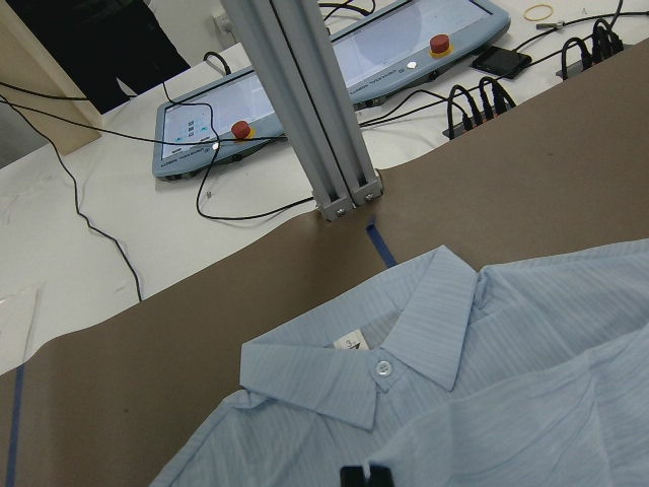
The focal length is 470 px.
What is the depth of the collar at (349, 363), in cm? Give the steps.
Actual size ≈ 17.6 cm
Edge pixels: (276, 399), (470, 304)
Size in the image = √((470 - 276)² + (399 - 304)²) = 216 px
Distance from the camera = focal length · actual size / size in the image = 470 · 17.6 / 216 = 38.3 cm
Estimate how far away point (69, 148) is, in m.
0.971
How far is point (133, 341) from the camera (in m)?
0.474
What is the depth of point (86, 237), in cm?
78.8
